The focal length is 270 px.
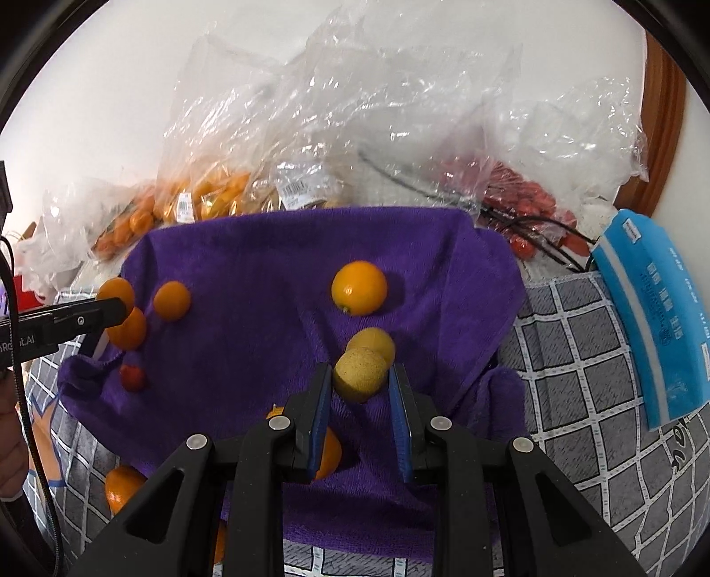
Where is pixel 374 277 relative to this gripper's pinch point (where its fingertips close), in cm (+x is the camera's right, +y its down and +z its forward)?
(0.7, -5.1, 3.2)

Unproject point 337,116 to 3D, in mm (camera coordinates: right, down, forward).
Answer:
(-17, -141, 173)

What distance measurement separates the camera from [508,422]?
0.10m

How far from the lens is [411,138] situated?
16.5 centimetres

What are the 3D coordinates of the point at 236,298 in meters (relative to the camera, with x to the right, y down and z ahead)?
(-0.097, -0.003, 0.199)

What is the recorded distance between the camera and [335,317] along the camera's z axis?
17.6 centimetres

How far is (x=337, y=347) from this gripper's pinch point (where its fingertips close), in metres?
0.04

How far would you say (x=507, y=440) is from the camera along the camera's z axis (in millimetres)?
94

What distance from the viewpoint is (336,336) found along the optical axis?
0.551 ft

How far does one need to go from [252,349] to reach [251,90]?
0.26m

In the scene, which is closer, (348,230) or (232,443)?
(232,443)

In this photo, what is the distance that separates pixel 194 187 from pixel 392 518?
35.6 centimetres

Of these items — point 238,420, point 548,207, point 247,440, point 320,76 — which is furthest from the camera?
point 548,207

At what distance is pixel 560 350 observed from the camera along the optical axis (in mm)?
144

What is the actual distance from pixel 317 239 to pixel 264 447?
0.553ft

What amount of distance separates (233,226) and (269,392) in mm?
146

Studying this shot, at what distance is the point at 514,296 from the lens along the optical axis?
141mm

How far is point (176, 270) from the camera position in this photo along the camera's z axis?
0.23 m

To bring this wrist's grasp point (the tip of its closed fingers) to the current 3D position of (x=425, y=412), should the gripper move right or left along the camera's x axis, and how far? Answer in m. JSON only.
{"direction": "right", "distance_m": 0.020}

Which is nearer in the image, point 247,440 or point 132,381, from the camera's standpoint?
point 247,440

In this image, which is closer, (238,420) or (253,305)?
(238,420)

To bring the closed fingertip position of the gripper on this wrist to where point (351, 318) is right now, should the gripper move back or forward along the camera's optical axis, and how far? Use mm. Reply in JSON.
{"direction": "forward", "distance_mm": 46}

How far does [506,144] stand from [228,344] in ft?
1.05

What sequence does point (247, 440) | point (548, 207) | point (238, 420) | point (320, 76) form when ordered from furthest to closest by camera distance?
point (548, 207)
point (320, 76)
point (238, 420)
point (247, 440)

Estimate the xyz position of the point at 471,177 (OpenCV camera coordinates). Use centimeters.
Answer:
(8.5, -9.6, 18.4)

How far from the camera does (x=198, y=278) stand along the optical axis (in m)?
0.22

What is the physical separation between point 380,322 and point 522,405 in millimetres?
99
